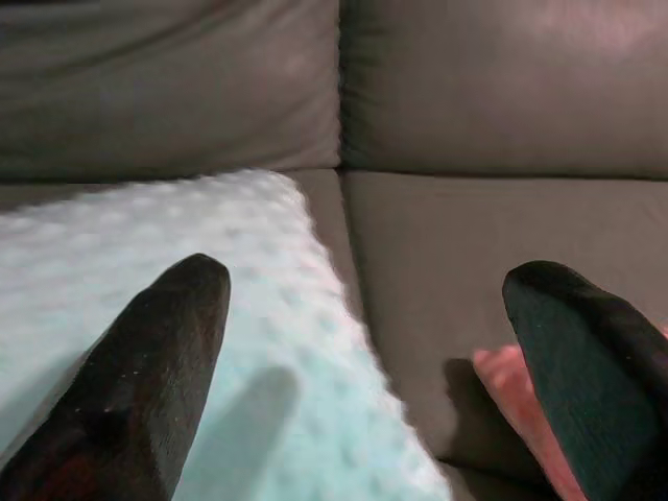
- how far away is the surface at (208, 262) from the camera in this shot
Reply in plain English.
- Looking through the camera, the surface at (208, 262) is about 0.096m away.
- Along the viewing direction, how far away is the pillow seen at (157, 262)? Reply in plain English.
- The distance from the camera to the pillow seen at (157, 262) is 0.188m.
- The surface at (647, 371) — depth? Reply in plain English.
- The distance between the camera and the surface at (647, 371) comes out to 0.061m.
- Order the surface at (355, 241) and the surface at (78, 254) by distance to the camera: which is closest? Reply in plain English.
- In the comparison between the surface at (355, 241) and the surface at (78, 254), the closer to the camera is the surface at (78, 254).
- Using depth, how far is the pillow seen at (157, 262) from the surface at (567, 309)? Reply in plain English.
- A straight line from the pillow seen at (157, 262) to the surface at (567, 309) would be 0.165m long.
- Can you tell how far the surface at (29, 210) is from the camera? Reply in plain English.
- As far as I can tell, the surface at (29, 210) is 0.197m from the camera.
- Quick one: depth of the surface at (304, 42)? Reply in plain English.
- The distance between the lens and the surface at (304, 42) is 0.389m.
